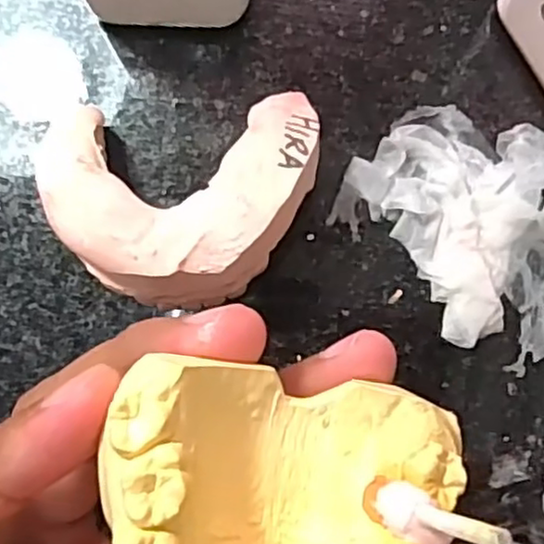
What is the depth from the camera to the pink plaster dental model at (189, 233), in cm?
15.8
